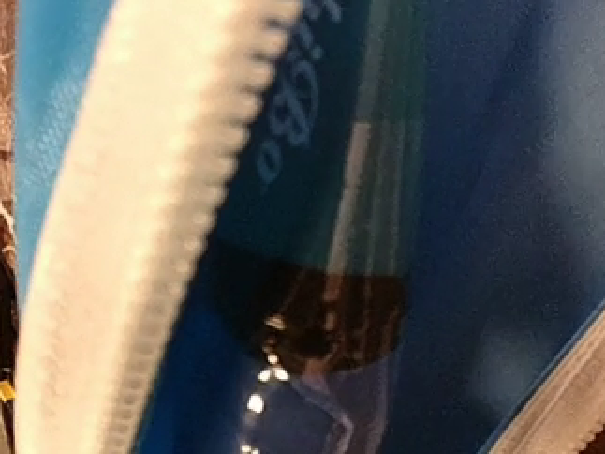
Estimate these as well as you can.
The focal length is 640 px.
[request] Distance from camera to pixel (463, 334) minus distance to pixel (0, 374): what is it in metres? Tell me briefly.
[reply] About -0.286 m.
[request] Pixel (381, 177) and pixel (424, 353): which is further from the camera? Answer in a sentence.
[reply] Pixel (424, 353) sits farther back.
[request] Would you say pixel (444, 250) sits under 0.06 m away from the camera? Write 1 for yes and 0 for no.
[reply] 0
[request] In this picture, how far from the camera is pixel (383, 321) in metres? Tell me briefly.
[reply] 0.065 m from the camera.
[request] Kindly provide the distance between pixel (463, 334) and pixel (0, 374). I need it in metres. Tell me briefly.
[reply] roughly 0.373 m
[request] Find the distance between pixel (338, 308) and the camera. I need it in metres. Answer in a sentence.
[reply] I'd say 0.063 m.
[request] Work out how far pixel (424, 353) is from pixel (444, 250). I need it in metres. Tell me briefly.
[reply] About 0.019 m.
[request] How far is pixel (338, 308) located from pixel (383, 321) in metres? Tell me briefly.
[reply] Approximately 0.006 m.
